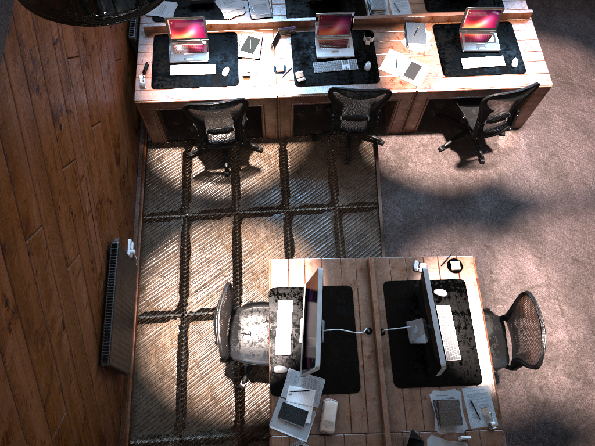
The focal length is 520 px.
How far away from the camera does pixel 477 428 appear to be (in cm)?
383

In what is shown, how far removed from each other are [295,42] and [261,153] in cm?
120

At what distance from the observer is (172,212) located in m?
5.28

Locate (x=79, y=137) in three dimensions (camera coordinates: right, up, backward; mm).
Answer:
(-1590, 625, -3755)

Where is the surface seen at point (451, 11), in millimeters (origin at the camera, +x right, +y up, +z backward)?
(1640, 2251, -5478)

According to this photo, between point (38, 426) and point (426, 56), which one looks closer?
point (38, 426)

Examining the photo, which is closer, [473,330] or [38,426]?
[38,426]

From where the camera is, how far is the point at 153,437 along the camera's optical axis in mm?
4437

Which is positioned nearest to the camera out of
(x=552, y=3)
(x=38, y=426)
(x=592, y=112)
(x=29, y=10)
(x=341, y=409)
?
(x=29, y=10)

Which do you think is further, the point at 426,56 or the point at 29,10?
the point at 426,56

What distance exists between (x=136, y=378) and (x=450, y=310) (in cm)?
281

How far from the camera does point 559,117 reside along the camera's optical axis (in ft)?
19.2

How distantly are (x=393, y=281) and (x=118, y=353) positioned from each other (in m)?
2.30

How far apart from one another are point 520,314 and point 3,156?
3.75 metres

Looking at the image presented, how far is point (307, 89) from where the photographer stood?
503 cm

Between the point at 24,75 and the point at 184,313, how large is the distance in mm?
2617

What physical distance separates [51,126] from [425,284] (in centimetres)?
273

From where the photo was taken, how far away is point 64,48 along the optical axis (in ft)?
11.7

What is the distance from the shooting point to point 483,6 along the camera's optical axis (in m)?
5.51

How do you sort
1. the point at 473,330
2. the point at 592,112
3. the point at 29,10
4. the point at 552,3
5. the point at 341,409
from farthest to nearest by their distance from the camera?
1. the point at 552,3
2. the point at 592,112
3. the point at 473,330
4. the point at 341,409
5. the point at 29,10

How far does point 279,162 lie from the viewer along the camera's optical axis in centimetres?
555

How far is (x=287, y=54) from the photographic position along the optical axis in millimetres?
5196

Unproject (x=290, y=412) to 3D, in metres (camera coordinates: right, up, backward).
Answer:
(-0.05, -1.41, -3.82)
